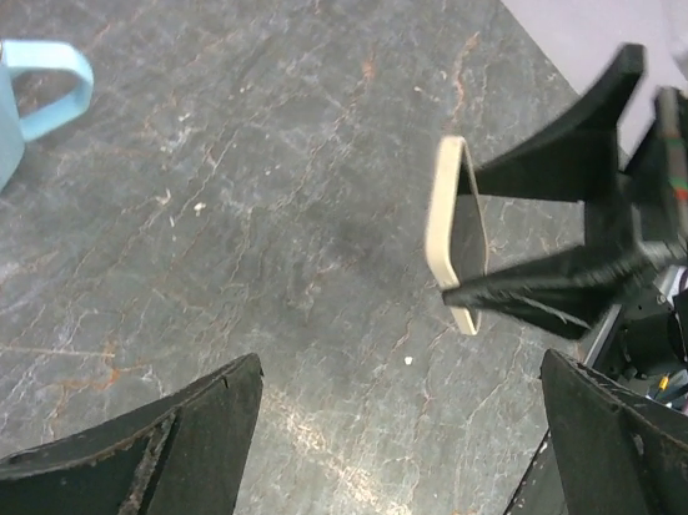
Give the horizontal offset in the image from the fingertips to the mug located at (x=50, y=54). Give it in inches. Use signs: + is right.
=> -7.1
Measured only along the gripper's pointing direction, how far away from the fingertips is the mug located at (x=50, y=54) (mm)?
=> 176
